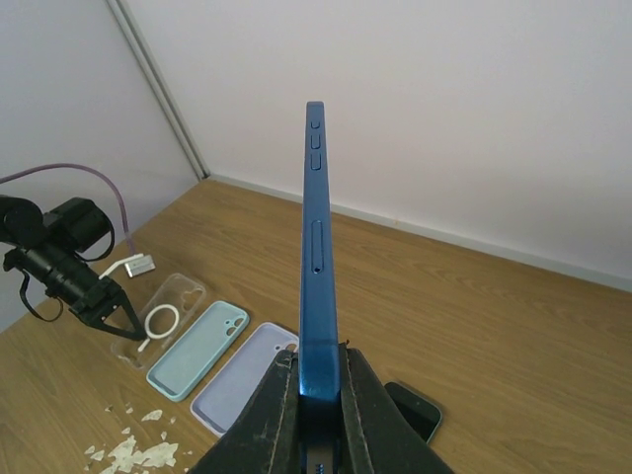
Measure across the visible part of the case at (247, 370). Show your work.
Physical span ≈ 15.1 cm
Edges: (203, 423), (283, 329)
Apparent span = √((283 - 203)² + (423 - 329)²) = 123 px
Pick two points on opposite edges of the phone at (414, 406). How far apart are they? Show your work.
Physical span ≈ 6.6 cm
Edges: (390, 382), (436, 428)
Apparent span = √((436 - 390)² + (428 - 382)²) = 65 px
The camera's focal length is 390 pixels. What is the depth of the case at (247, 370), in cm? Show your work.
Depth = focal length × physical span / apparent span = 390 × 15.1 / 123 = 47.9 cm
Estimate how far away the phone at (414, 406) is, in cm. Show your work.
Depth = focal length × physical span / apparent span = 390 × 6.6 / 65 = 39.6 cm
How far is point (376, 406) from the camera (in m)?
0.064
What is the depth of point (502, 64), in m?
0.407
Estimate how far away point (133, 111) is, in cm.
83.4
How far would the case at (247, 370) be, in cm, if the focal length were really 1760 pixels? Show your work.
Depth = focal length × physical span / apparent span = 1760 × 15.1 / 123 = 216.1 cm
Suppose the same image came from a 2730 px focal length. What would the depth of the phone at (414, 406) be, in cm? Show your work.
Depth = focal length × physical span / apparent span = 2730 × 6.6 / 65 = 277.2 cm
